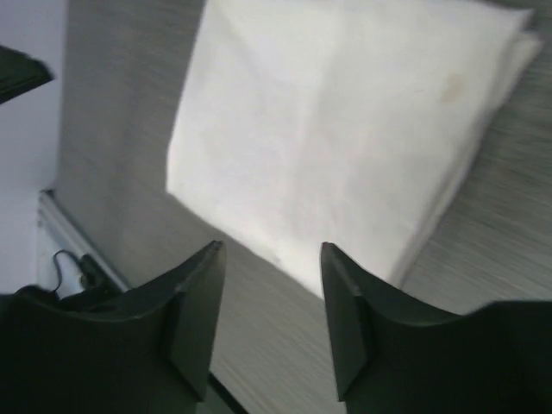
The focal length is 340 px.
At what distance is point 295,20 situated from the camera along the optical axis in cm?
25.6

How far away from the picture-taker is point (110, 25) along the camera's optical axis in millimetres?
452

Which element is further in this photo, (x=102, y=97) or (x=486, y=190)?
(x=102, y=97)

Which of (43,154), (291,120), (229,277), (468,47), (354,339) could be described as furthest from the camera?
(43,154)

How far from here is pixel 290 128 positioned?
27.5cm

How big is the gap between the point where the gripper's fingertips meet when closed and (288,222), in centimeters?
13.1

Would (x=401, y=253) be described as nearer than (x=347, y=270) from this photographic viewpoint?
No

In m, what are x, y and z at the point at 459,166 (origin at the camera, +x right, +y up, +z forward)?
(0.116, 0.025, 0.215)

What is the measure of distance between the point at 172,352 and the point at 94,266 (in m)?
0.571

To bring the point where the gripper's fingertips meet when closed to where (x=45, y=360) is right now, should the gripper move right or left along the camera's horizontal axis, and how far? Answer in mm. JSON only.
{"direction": "left", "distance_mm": 25}

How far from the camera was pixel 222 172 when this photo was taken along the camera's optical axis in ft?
1.063

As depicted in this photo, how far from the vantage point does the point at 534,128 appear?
0.191m

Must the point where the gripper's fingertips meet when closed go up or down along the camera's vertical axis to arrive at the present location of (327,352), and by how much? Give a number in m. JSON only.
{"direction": "down", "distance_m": 0.114}

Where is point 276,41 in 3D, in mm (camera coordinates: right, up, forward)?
(-1, 134, 273)

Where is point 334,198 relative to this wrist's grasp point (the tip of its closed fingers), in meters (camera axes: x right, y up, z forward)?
(0.046, 0.024, 0.105)

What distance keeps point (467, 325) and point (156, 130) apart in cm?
43.2

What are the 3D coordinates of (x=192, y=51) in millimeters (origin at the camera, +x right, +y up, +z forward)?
(-91, 166, 359)

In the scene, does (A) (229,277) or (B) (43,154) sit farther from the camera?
(B) (43,154)

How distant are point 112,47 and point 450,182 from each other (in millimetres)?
460

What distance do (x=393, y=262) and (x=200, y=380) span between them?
0.172 m

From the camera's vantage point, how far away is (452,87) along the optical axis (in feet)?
0.663

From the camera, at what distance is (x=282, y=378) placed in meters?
0.344

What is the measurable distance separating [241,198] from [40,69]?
0.561 ft

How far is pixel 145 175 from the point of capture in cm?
45.1

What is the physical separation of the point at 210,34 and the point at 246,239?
19.2 centimetres

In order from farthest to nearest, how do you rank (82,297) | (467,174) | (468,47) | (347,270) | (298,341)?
(82,297) → (298,341) → (467,174) → (468,47) → (347,270)

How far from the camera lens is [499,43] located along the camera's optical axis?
0.189 m
